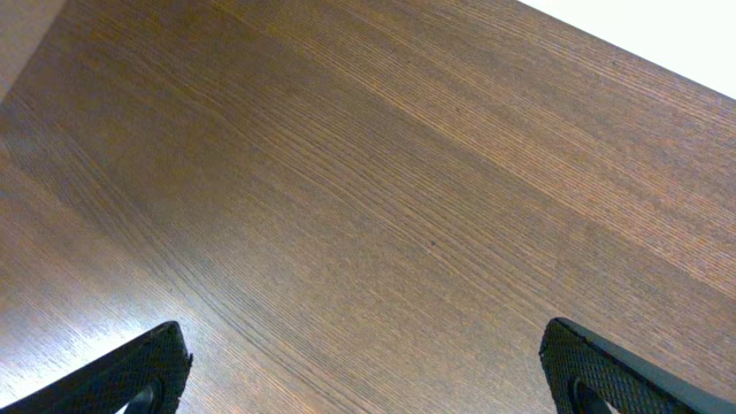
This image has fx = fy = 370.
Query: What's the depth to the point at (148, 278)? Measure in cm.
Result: ~38.7 centimetres
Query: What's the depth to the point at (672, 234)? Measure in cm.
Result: ~31.2 centimetres
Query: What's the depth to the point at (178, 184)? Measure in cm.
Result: ~39.5 centimetres
